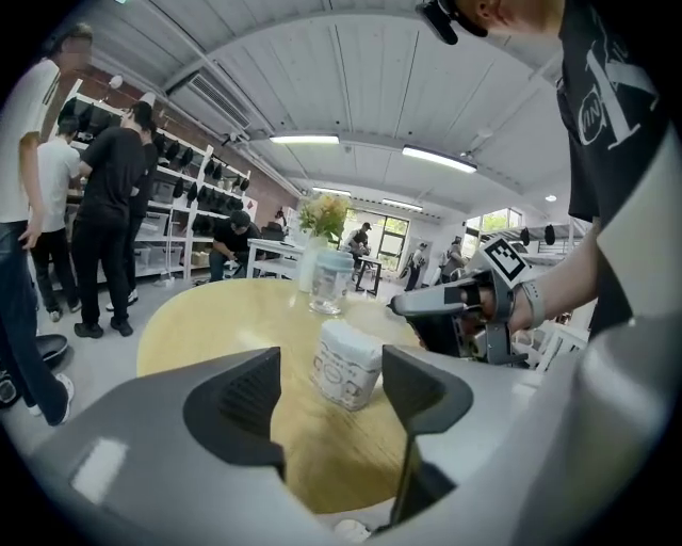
[request] Given the spot at pixel x=422, y=201 and the container at x=347, y=367, return the one farther from the camera. Answer in a sentence.
[reply] For the spot at pixel x=422, y=201 versus the container at x=347, y=367, the deeper object is the spot at pixel x=422, y=201.
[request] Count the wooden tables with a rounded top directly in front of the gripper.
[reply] One table
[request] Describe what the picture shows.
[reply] A gripper's jaws are on either side of a white printed package on a round wooden table with a jar and flowers, while several people stand or sit in a bright workshop with shelves.
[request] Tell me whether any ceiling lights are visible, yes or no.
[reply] Yes, there are lights on the ceiling.
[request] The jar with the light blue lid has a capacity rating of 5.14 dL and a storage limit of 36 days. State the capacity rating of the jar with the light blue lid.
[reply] 5.14 dL
